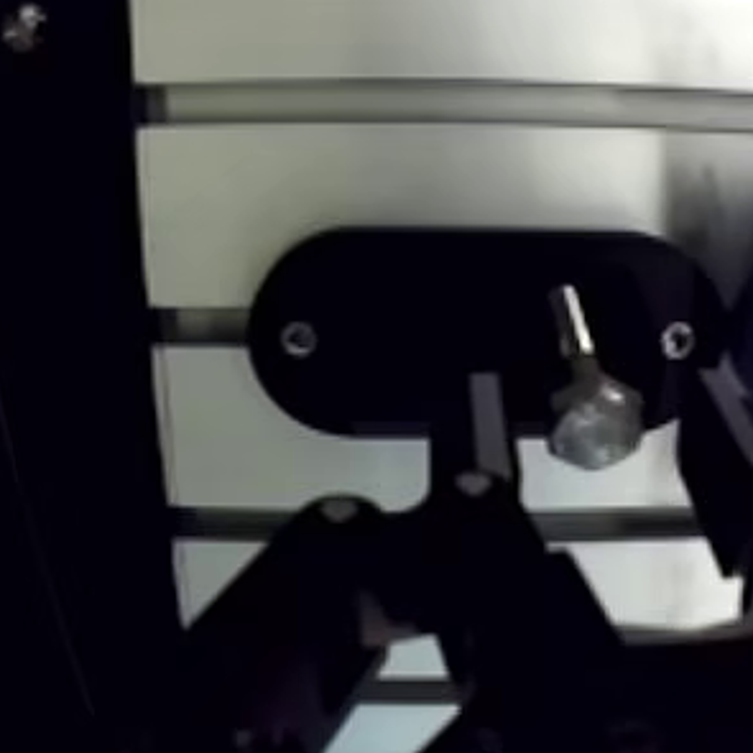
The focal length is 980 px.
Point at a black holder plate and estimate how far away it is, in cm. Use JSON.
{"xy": [422, 299], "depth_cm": 20.5}
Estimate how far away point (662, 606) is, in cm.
24.0
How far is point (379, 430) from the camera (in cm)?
20.9
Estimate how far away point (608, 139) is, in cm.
20.8
